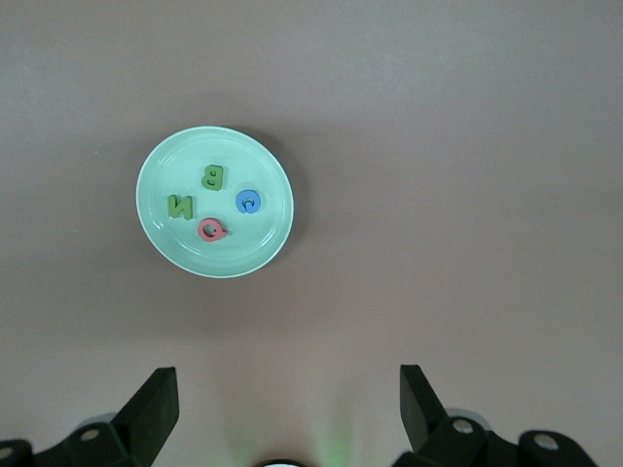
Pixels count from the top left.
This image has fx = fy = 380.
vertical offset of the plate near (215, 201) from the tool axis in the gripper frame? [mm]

Go 64 mm up.

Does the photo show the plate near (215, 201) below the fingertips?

No.

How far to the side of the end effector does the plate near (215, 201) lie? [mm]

It's 115 mm to the left.

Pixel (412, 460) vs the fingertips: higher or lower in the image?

Pixel (412, 460) is lower in the image.

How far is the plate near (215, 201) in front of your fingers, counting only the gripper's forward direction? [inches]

That'd be 13.5 in.

